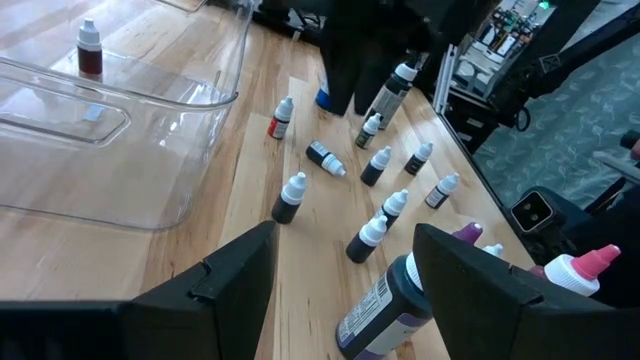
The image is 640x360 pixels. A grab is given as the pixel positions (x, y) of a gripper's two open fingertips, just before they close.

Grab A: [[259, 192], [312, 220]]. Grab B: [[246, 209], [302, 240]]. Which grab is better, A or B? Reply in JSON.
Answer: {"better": "A", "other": "misses"}

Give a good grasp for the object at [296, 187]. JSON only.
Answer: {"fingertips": [[264, 194], [309, 215]]}

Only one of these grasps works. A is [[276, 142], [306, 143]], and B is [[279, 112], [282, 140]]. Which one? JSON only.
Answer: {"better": "B", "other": "misses"}

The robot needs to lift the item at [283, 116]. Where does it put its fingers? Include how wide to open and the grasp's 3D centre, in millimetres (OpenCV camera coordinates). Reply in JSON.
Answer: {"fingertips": [[266, 114], [292, 135]], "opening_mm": 40, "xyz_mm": [-47, -64, 354]}

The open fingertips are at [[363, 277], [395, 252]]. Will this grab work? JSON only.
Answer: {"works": false, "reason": "slips"}

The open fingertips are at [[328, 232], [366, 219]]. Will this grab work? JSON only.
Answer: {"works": false, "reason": "slips"}

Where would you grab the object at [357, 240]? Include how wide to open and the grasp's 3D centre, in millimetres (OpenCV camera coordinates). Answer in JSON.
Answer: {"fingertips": [[344, 229], [383, 259]], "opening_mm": 40, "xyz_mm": [33, 50, 265]}

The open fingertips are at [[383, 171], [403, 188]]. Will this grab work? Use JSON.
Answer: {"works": false, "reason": "finger_hits_object"}

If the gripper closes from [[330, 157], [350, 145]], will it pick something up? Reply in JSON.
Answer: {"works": false, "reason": "misses"}

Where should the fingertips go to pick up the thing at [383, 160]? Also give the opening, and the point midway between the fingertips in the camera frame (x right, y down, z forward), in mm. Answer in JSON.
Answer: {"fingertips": [[361, 157], [386, 182]], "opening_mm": 41, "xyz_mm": [56, -14, 357]}

